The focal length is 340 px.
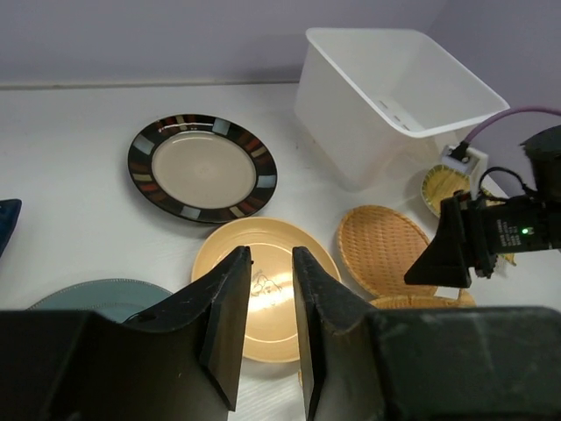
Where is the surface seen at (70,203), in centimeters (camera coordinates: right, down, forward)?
(-27.4, -1.5, 43.8)

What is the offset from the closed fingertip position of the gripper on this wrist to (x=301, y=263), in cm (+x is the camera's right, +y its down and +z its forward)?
(1.2, 0.0, -3.1)

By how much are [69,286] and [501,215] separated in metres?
0.476

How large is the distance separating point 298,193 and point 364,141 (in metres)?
0.133

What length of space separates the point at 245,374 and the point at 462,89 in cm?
67.0

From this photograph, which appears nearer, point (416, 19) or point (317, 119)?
point (317, 119)

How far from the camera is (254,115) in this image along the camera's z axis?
2.161 feet

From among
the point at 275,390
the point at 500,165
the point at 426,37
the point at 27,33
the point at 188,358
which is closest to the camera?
the point at 188,358

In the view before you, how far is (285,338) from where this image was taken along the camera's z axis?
41.5 cm

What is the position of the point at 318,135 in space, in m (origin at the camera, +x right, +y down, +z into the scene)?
(0.065, -0.146, 0.625)

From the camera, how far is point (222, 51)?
659 mm

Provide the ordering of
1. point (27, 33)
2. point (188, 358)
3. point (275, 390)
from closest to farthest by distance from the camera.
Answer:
point (188, 358)
point (275, 390)
point (27, 33)

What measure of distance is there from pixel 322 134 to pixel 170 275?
1.173ft

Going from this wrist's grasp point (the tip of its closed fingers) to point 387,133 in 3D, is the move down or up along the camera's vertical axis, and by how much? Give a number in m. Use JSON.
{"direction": "up", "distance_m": 0.132}

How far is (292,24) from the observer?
2.228 ft

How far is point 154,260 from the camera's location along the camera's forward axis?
42.8 cm

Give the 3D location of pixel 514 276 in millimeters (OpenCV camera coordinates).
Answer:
(422, 111, 617)

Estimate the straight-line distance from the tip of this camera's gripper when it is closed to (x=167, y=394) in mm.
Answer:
93

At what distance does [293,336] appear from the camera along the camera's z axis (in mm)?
420

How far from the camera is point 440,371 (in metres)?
0.030

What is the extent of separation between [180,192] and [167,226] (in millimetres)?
55

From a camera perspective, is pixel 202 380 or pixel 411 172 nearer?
pixel 202 380

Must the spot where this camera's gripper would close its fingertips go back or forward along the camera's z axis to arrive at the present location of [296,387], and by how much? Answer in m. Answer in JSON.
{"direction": "forward", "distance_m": 0.243}

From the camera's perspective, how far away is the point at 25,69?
0.531m

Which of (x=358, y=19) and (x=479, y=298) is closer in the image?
(x=479, y=298)

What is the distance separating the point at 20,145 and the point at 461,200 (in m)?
0.569

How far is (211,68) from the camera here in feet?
2.222
